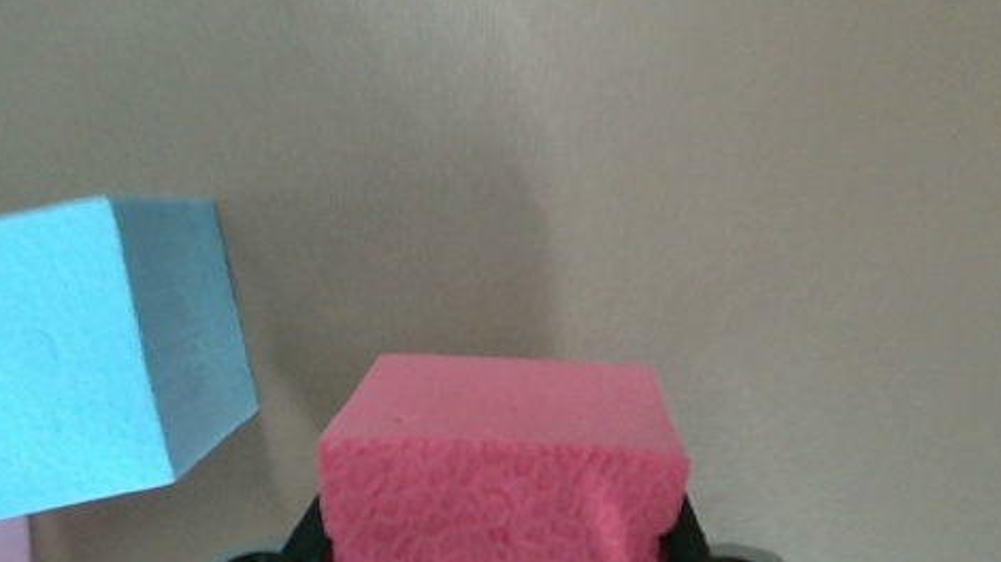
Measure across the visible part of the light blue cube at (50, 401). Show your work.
Physical size ~ 5.9 cm
Edge pixels: (12, 215), (72, 503)
Apparent size = sqrt((72 - 12)**2 + (503 - 215)**2) = 294 px
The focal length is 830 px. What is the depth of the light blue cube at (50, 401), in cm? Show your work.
Distance from the camera = focal length * physical size / apparent size = 830 * 5.9 / 294 = 16.7 cm
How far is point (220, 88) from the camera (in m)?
0.224
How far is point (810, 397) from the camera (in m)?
0.239
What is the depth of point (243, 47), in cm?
22.4
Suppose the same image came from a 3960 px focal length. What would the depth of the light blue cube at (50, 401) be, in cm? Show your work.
Distance from the camera = focal length * physical size / apparent size = 3960 * 5.9 / 294 = 79.5 cm
